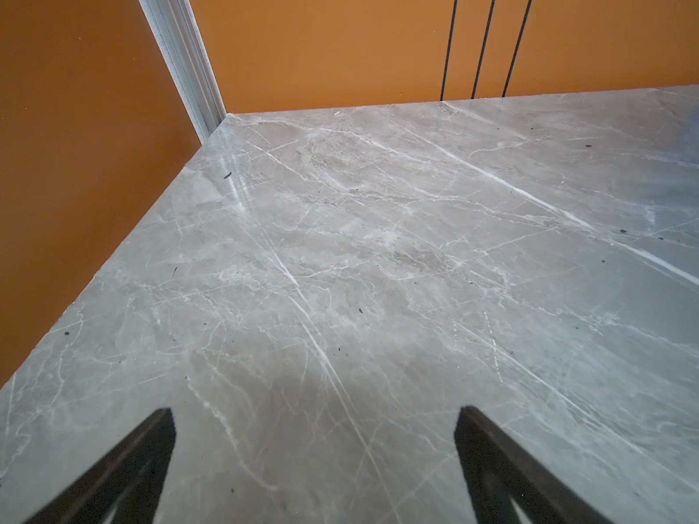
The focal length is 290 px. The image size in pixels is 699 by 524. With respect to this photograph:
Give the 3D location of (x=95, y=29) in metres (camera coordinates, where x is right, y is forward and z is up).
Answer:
(-0.263, 0.270, 0.225)

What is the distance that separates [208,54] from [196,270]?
13.05 inches

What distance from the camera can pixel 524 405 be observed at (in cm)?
16.0

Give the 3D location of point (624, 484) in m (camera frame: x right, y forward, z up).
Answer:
(0.115, 0.141, -0.088)

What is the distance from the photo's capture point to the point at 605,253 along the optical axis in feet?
0.71

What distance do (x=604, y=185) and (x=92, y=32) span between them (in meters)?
0.49

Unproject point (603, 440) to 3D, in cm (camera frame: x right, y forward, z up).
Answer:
(11.4, 15.0, -7.6)

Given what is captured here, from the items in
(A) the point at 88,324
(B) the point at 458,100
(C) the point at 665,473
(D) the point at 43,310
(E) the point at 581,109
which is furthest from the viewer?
(B) the point at 458,100

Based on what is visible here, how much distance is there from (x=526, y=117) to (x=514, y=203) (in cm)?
14.3

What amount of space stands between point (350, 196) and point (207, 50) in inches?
12.43

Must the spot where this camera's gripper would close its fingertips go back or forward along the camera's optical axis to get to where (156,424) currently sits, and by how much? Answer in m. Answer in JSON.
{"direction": "back", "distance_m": 0.017}

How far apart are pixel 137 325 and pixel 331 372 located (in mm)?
149

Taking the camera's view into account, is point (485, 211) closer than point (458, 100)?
Yes

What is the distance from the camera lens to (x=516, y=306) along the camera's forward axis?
19.6 cm

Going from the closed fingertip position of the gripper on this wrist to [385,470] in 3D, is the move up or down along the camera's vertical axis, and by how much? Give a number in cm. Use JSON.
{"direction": "down", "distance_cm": 4.3}

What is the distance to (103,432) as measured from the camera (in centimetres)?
15.7

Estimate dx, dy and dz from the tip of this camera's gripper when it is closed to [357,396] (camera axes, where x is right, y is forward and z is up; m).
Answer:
(0.015, 0.071, -0.020)

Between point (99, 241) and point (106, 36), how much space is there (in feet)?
0.68

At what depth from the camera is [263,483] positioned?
0.464 ft

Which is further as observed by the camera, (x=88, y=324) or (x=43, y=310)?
(x=43, y=310)

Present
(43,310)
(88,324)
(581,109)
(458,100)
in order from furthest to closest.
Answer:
(458,100)
(581,109)
(43,310)
(88,324)

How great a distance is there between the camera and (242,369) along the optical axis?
0.18 meters

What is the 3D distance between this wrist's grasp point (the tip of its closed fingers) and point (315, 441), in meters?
0.07

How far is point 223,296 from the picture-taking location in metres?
0.21

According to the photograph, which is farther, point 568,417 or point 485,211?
point 485,211

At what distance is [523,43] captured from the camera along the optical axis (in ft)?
1.16

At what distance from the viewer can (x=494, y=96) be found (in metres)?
0.40
